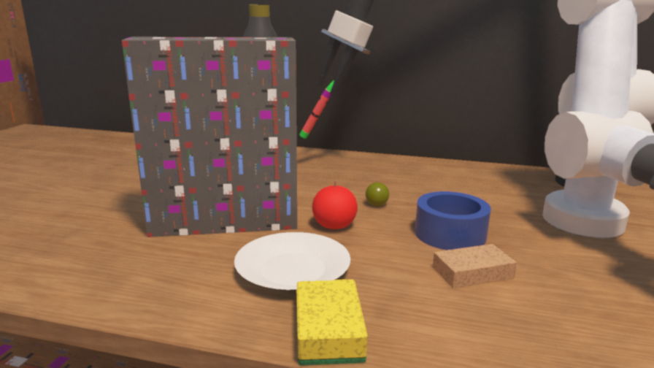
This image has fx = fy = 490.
Looking through the camera, the marker at (317,112) is about 0.941 metres away.
Between the spot at (280,314) and the ball at (377,194), the one closer to the camera is the spot at (280,314).
The distance from the camera to the spot at (555,134) comes out to 0.666 metres.
The vector from the box at (474,265) to the marker at (317,112) has a length of 0.469 metres.
The depth of the spot at (303,312) is 0.477 metres.
When the spot at (523,145) and the box at (474,265) are compared by distance to the camera, the closer is the box at (474,265).
From the viewpoint of this photo, the spot at (287,218) is 0.716 metres away.
Taking depth into account, the ball at (377,194) and the spot at (280,314) are 0.316 metres apart.
